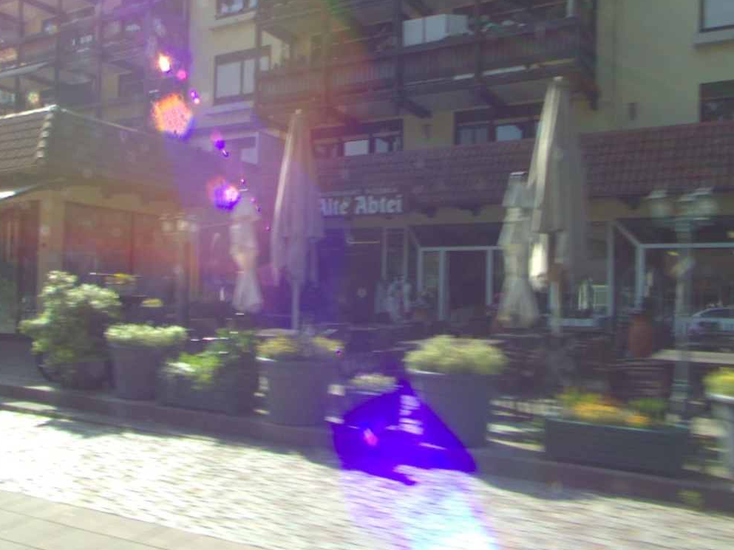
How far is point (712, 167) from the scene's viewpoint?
13.9 m

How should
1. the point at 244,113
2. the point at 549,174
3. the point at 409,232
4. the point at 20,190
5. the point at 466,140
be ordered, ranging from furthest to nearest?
the point at 244,113, the point at 466,140, the point at 409,232, the point at 20,190, the point at 549,174

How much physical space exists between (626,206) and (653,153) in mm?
1226

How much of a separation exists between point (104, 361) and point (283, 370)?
9.83 feet

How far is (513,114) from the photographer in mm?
18982

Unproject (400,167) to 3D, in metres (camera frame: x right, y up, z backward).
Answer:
(0.74, 2.46, -17.38)

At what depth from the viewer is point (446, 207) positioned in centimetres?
1567

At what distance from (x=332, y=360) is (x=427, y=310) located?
9.36m

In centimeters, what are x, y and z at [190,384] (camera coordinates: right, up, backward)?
(-184, -109, -738)

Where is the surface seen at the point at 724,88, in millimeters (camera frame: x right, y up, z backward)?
(7780, 3955, -16871)

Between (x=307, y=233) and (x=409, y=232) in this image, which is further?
(x=409, y=232)

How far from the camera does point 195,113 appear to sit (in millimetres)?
23693

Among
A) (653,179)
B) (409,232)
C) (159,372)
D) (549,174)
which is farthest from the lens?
(409,232)

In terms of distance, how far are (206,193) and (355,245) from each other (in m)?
8.25

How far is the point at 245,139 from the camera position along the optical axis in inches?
894

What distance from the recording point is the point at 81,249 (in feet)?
48.3

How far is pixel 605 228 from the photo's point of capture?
17.6 m

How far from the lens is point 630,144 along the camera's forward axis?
15.1 m

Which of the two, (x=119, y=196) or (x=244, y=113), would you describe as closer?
(x=119, y=196)

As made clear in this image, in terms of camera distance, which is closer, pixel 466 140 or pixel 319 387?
pixel 319 387

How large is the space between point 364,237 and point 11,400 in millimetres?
13177

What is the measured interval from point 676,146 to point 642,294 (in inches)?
110

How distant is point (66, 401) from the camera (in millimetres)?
8130
